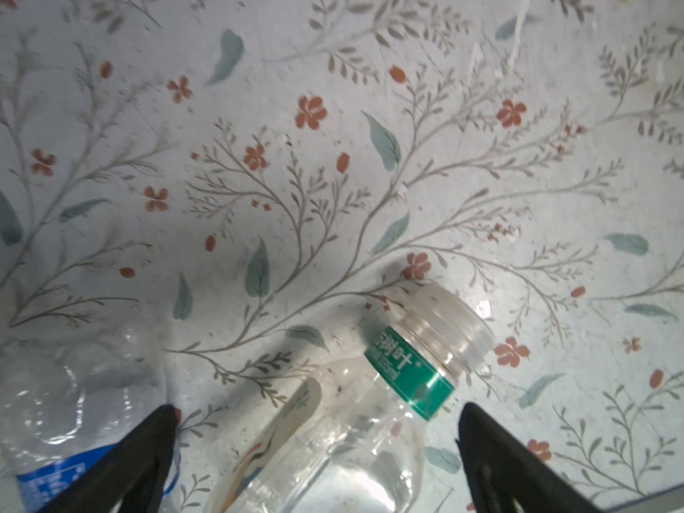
- farther of the point at (69, 319) and the point at (540, 406): The point at (540, 406)
- the point at (390, 269) camera range: 0.165 m
- the point at (594, 225) ↔ the point at (645, 405) distance: 0.109 m
- the point at (645, 405) range from camera: 0.189 m
- the point at (555, 231) depth from viewpoint: 0.170 m
- lens-to-point at (594, 225) distance: 0.172 m
